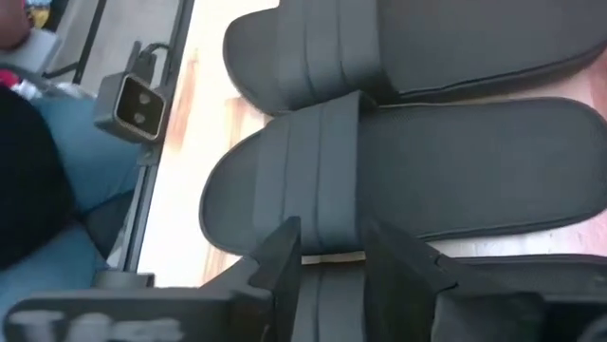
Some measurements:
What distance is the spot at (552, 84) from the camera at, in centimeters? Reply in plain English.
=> In this image, the depth of the spot at (552, 84) is roughly 19.1 centimeters.
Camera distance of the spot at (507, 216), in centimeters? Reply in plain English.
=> The camera sees the spot at (507, 216) at a depth of 15.9 centimeters.
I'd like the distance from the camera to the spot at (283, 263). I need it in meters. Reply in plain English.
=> The spot at (283, 263) lies at roughly 0.068 meters from the camera.
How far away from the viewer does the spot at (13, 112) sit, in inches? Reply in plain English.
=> From the viewpoint of this photo, the spot at (13, 112) is 22.4 inches away.
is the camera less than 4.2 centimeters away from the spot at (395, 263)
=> No.
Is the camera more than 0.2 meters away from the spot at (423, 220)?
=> No.
